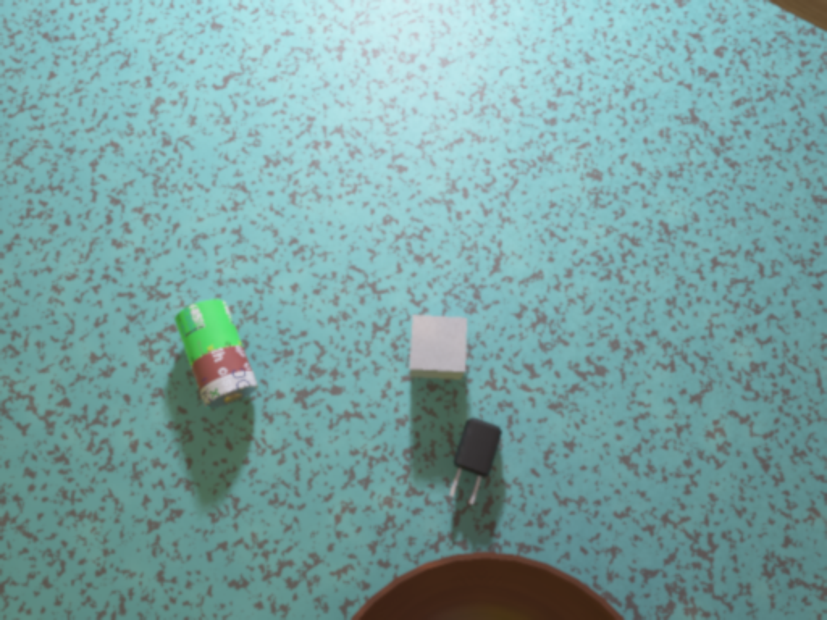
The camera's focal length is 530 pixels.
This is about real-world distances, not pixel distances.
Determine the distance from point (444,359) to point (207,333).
14.6 centimeters
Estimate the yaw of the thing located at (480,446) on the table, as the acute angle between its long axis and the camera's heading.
20 deg
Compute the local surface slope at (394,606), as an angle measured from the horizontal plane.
54 deg
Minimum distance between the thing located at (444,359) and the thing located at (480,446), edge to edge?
2.6 centimeters
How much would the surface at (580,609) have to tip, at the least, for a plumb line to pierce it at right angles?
57 deg
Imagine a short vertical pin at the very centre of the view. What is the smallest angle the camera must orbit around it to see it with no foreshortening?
75 deg
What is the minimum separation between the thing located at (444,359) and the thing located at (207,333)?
9.6 centimeters
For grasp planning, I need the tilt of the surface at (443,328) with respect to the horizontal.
0 deg
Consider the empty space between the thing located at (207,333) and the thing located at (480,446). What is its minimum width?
13.1 centimeters
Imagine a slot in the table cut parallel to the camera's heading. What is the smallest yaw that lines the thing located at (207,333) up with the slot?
24 deg
